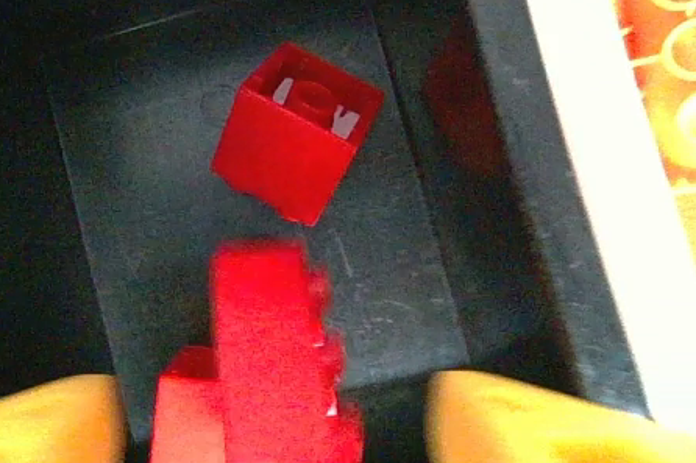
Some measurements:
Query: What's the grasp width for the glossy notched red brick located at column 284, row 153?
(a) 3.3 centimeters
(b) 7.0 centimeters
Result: (a) 3.3 centimeters
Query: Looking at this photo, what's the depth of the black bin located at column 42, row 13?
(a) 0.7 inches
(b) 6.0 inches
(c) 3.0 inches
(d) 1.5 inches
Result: (b) 6.0 inches
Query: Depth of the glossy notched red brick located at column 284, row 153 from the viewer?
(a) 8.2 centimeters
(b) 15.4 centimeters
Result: (b) 15.4 centimeters
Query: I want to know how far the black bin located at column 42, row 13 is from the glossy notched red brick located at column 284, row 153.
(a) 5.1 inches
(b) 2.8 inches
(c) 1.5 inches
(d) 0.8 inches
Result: (b) 2.8 inches
